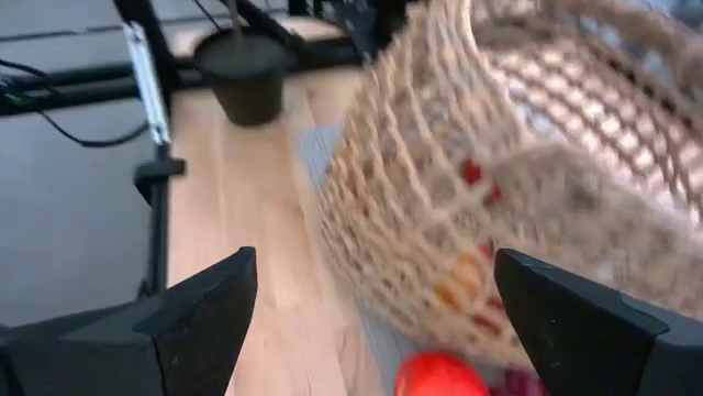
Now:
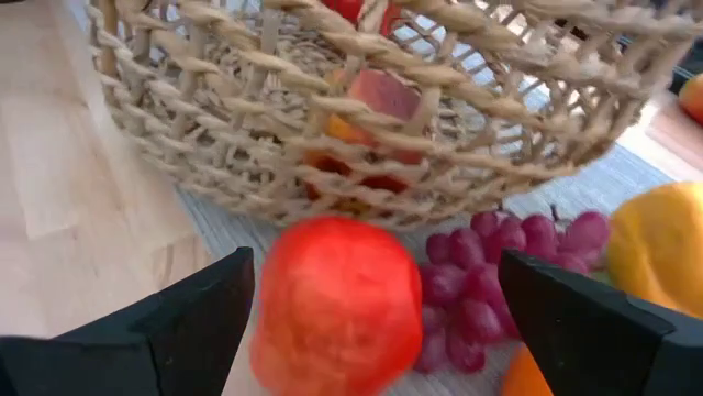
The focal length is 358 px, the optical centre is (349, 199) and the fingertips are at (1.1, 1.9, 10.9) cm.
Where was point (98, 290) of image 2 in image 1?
[308, 350]
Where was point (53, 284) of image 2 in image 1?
[288, 341]
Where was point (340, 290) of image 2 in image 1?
out of view
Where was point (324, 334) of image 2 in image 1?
out of view
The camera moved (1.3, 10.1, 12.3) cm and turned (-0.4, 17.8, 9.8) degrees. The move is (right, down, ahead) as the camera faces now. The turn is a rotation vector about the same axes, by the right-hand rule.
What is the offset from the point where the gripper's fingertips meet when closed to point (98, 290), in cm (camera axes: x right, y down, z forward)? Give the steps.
Match in image 1: (308, 350)
Lens distortion: small
With the camera's turn undone = (308, 350) rotated by (0.4, -17.8, -9.8) degrees = (218, 374)
Disparity in x = 218 − 98 = 120 px
Pixels from centre = 218 − 349 = -131 px
Depth = (focal length × move right − pixels from centre × move ahead) ÷ disparity = (358 × 1.3 − (-131) × 12.3) ÷ 120 = (465.4 − (-1611.3)) ÷ 120 = 2076.7 ÷ 120 = 17.3 cm
Right of the camera ≈ -12.3 cm
Down from the camera ≈ 4.5 cm
Offset = (right, down, depth) − fingertips = (-12.3, 4.5, 17.3) − (1.1, 1.9, 10.9) = (-13.4, 2.6, 6.4) cm
Would the fingertips close on that exact spot? no
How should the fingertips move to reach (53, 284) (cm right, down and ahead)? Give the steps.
Match in image 1: (288, 341)
Lens distortion: small
With the camera's turn undone = (288, 341) rotated by (0.4, -17.8, -9.8) degrees = (193, 371)
Disparity in x = 193 − 53 = 140 px
Pixels from centre = 193 − 349 = -156 px
Depth = (focal length × move right − pixels from centre × move ahead) ÷ disparity = (358 × 1.3 − (-156) × 12.3) ÷ 140 = (465.4 − (-1918.8)) ÷ 140 = 2384.2 ÷ 140 = 17.0 cm
Right of the camera ≈ -14.3 cm
Down from the camera ≈ 4.1 cm
Offset = (right, down, depth) − fingertips = (-14.3, 4.1, 17.0) − (1.1, 1.9, 10.9) = (-15.4, 2.2, 6.1) cm
Would the fingertips close on that exact spot? no
